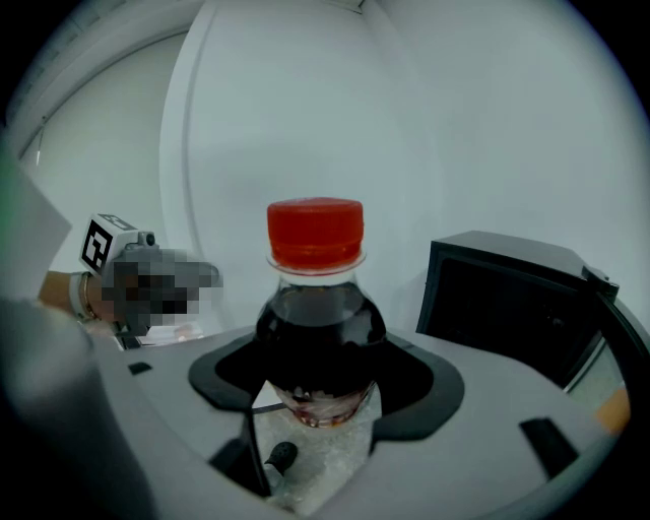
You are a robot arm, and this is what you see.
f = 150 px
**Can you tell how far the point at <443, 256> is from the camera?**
It's 0.312 m away.

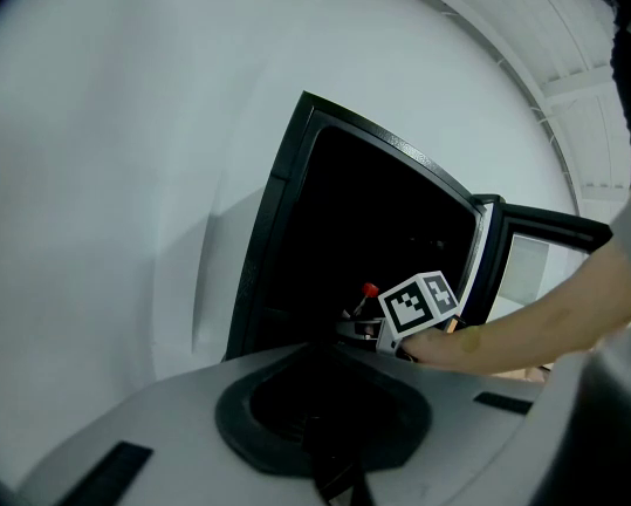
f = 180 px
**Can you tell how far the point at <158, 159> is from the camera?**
It's 0.338 m away.

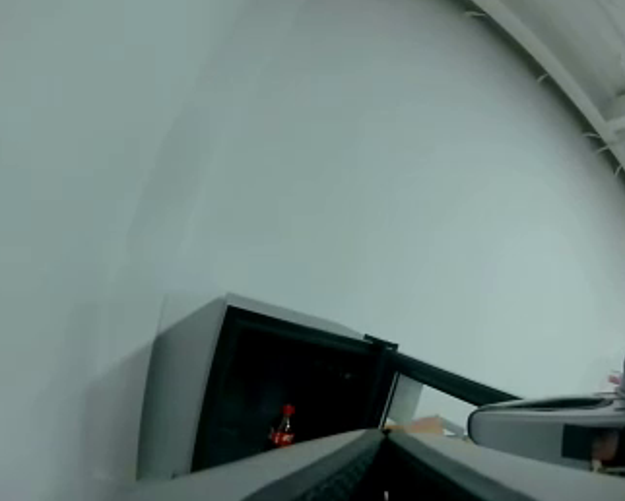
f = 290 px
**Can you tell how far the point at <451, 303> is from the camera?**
It's 1.124 m away.

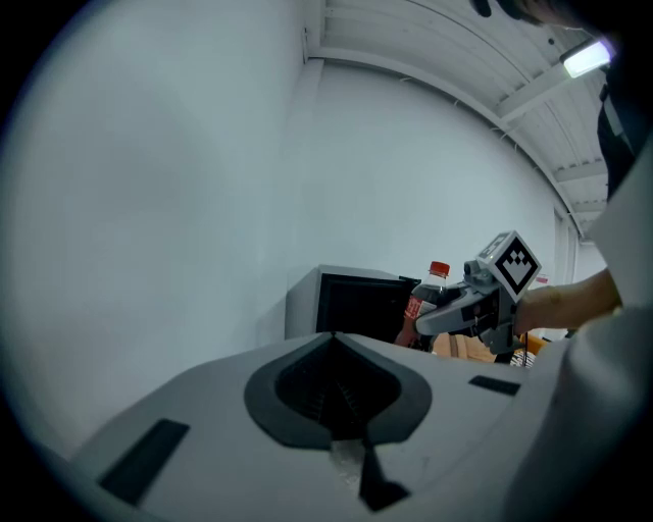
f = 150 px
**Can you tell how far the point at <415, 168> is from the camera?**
It's 0.902 m away.

